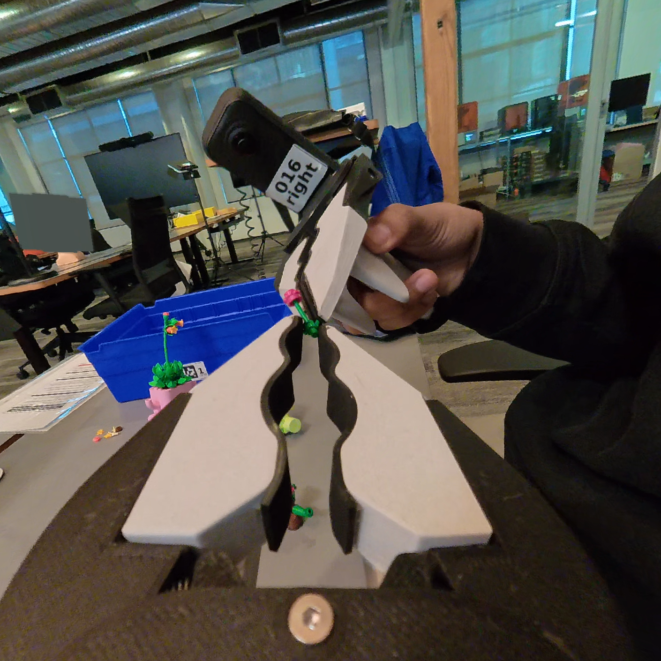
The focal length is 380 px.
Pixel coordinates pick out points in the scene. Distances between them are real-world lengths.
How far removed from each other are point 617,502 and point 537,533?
7.58 inches

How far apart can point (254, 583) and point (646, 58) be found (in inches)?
238.25

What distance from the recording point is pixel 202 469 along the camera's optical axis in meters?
0.073

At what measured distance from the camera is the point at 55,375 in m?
0.728

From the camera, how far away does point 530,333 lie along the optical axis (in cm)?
30.8

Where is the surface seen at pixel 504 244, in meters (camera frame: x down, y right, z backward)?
(-0.059, 0.122, -0.279)

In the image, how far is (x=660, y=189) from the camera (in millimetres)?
229

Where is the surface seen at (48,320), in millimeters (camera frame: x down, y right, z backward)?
(-49, -1913, -2489)

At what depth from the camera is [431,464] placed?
7.6 centimetres

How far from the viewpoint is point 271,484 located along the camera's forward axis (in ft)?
0.229

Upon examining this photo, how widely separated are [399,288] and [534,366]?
0.370 metres

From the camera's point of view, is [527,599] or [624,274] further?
[624,274]

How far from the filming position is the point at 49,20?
163.14 inches

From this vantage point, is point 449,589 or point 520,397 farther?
point 520,397

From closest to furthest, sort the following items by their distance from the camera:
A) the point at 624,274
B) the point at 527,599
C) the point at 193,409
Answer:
the point at 527,599, the point at 193,409, the point at 624,274

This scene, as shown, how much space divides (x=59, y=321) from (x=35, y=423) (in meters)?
2.489

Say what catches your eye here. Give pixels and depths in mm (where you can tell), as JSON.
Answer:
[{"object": "paper sheet", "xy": [48, 394], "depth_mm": 642}, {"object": "tall stem", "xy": [165, 348]}, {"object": "blue bin", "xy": [208, 325]}]

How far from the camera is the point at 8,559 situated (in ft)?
1.028
